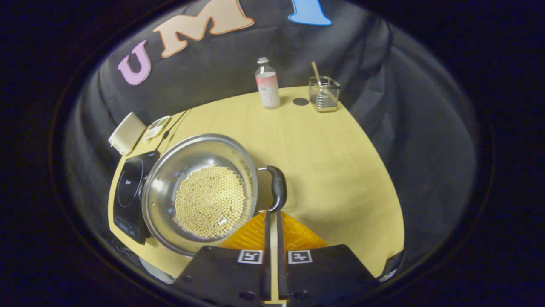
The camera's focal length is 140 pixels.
Please report the distance between the lens and the surface at <330, 116>. Answer in meters.
=> about 0.385 meters
Quick one: depth of the surface at <262, 63>? Answer in meters.
=> about 0.307 meters
What's the camera depth reading for the surface at <318, 247>? Answer in meters.
=> about 0.073 meters
between the surface at <325, 110> and the surface at <351, 97> which is further from camera
=> the surface at <351, 97>
Which is the more distant of the surface at <285, 73> and the surface at <182, 150>?
=> the surface at <285, 73>
